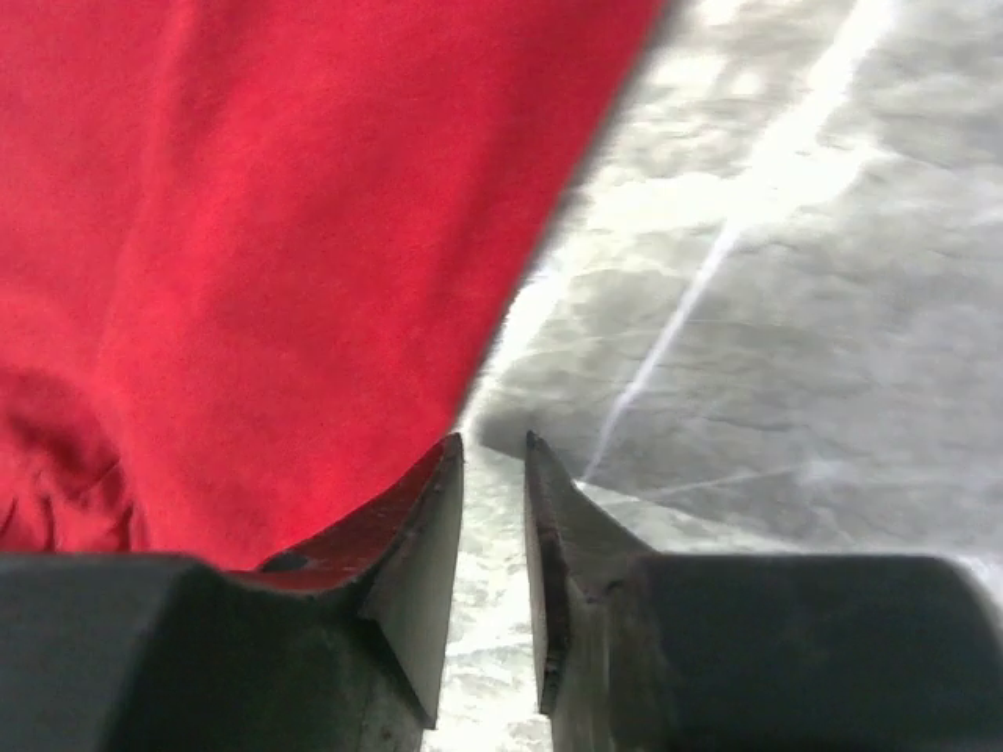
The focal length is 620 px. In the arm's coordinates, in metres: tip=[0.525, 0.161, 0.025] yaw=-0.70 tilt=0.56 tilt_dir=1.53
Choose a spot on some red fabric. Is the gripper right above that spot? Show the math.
Red fabric: at (276, 204)
Going straight down, the gripper lands at: (498, 441)
Offset right in the picture ≈ -0.056 m
Offset up in the picture ≈ 0.055 m
Picture right, in the arm's axes = (cos(yaw), sin(yaw)) = (cos(-0.70), sin(-0.70)) = (0.765, -0.644)
Picture up, in the arm's axes = (-sin(yaw), cos(yaw)) = (0.644, 0.765)
Move = offset right × picture right + offset up × picture up = -0.056 × (0.765, -0.644) + 0.055 × (0.644, 0.765) = (-0.007, 0.078) m
New position = tip + move = (0.525, 0.161) + (-0.007, 0.078) = (0.518, 0.239) m
Distance to move = √((-0.007)² + 0.078²) = 0.078 m
Lined up (within 0.02 m)? 0.078 ≥ 0.02, so no
